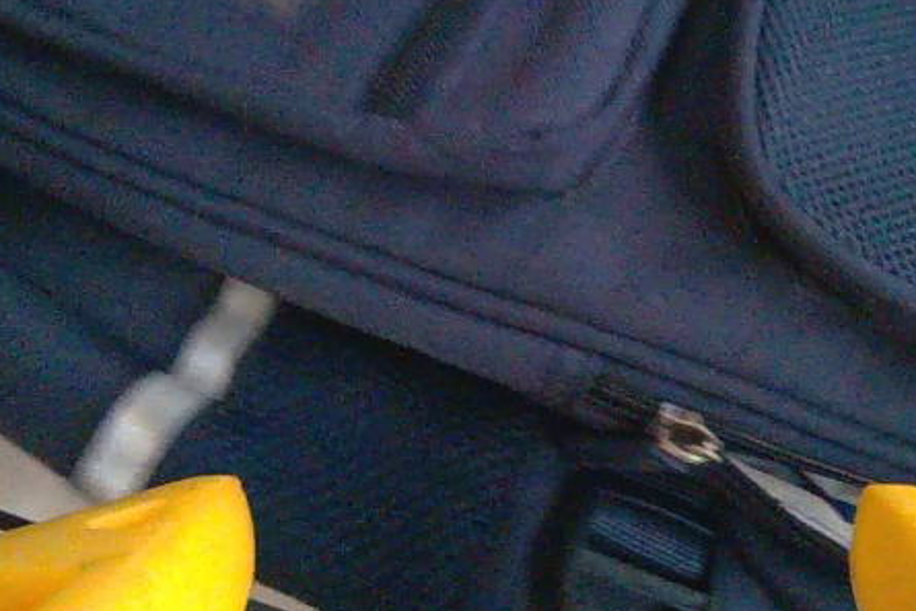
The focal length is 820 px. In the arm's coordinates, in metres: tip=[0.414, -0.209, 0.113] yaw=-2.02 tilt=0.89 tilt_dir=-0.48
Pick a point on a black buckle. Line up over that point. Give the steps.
Black buckle: at (637, 593)
Spot straight below the gripper: (537, 554)
Error right in the image ≈ 0.019 m
Error up in the image ≈ -0.007 m
Image right, in the arm's axes = (cos(yaw), sin(yaw)) = (cos(-2.02), sin(-2.02)) = (-0.434, -0.901)
Image up, in the arm's axes = (-sin(yaw), cos(yaw)) = (0.901, -0.434)
Move = error right × image right + error up × image up = 0.019 × (-0.434, -0.901) + (-0.007) × (0.901, -0.434) = (-0.015, -0.014) m
Target = tip + move = (0.414, -0.209) + (-0.015, -0.014) = (0.399, -0.223) m
Distance to move = √((-0.015)² + (-0.014)²) = 0.021 m
Lined up already (within 0.02 m)? 0.021 ≥ 0.02, so no
